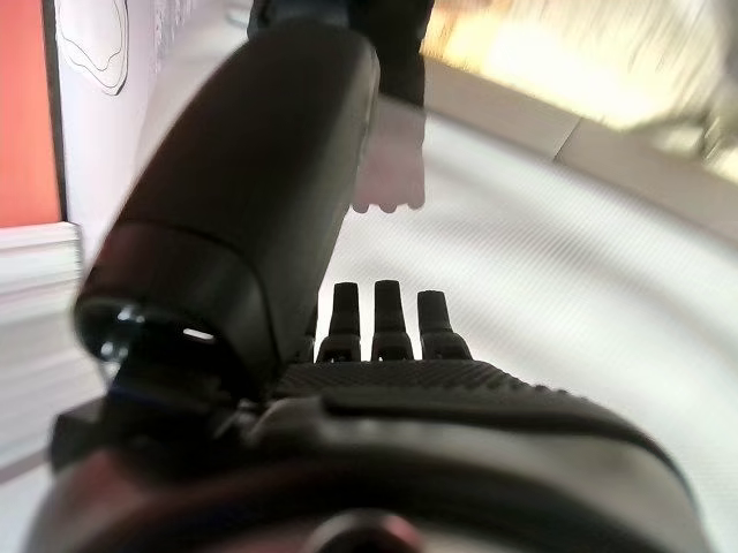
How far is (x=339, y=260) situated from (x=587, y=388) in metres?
0.253

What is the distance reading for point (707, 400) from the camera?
11.03 inches

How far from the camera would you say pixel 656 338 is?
31.0 centimetres

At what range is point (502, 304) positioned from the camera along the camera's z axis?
335mm

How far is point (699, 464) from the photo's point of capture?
25.7 cm

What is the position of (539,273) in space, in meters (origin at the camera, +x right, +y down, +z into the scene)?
(0.198, -0.001, 0.351)

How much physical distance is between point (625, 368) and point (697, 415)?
0.191 ft

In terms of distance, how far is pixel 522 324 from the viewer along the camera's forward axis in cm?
32.5

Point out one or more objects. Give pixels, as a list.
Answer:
- dark clothes (392, 36)

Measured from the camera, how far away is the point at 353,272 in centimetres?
37.5

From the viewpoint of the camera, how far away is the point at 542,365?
30.7 centimetres

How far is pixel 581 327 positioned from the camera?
31.9 cm

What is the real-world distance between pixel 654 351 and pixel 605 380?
0.057m

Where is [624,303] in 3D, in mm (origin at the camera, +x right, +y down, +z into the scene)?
(267, 28, 329)

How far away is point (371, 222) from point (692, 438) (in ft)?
1.076
